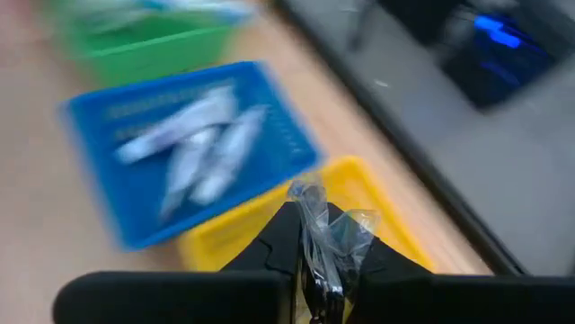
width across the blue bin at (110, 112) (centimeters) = 15.0
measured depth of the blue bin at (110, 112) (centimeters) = 21.0
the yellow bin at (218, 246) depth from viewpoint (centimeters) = 21.9
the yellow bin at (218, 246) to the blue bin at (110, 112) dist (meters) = 0.125
